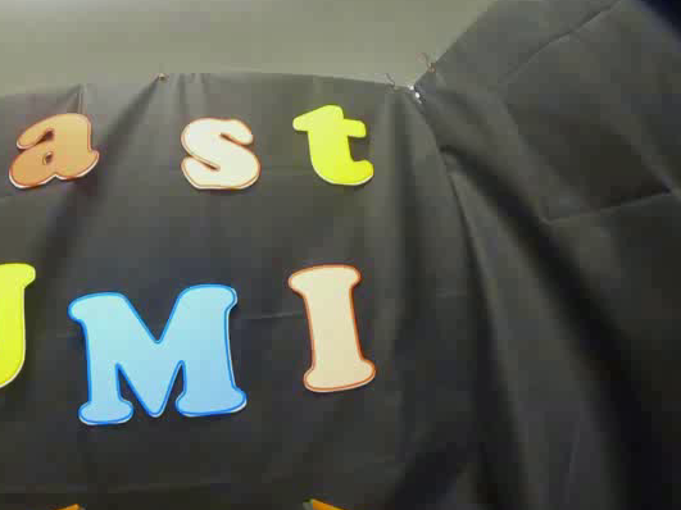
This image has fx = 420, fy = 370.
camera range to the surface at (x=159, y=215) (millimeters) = 856
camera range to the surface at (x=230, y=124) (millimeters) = 1011
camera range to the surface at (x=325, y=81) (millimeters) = 1206
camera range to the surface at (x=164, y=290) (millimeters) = 802
